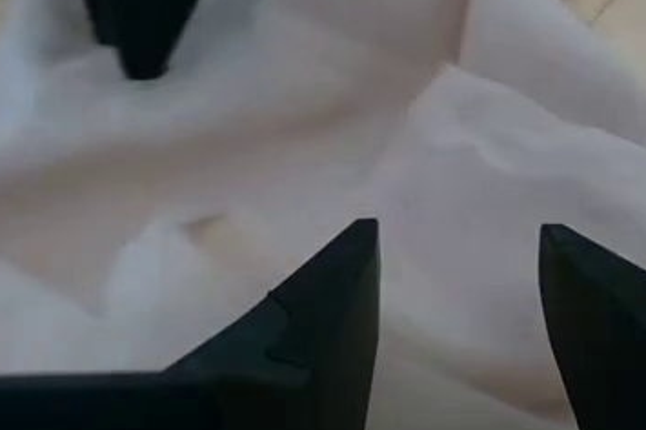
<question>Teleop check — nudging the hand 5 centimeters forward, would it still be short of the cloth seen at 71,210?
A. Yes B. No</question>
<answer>A.</answer>
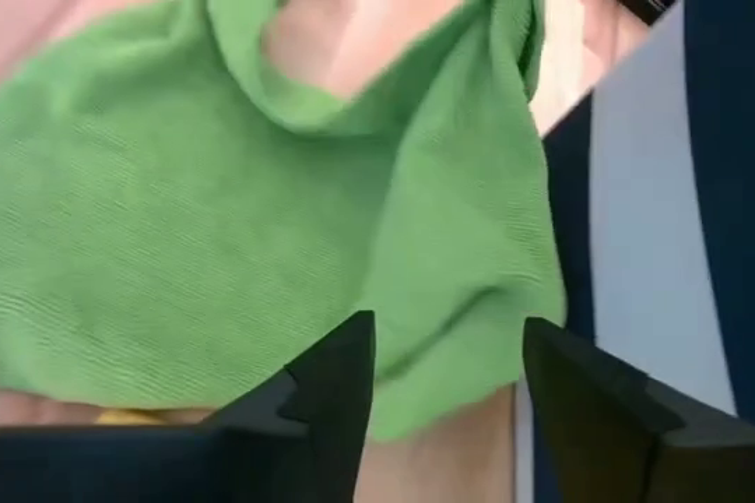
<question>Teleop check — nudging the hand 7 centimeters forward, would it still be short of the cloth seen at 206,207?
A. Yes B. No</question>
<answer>A.</answer>
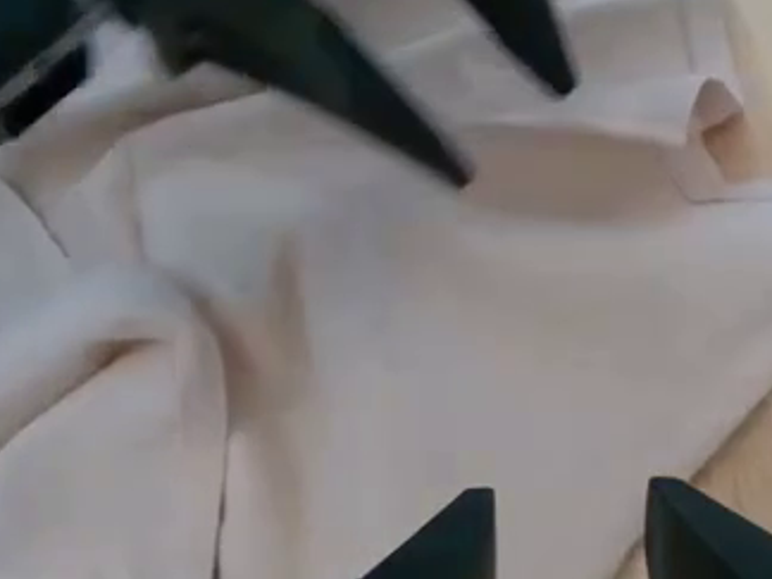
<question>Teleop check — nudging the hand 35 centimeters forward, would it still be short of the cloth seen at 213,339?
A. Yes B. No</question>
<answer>B.</answer>
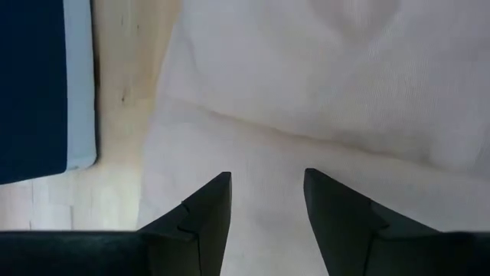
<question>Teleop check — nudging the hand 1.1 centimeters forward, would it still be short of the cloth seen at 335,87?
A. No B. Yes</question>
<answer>B.</answer>
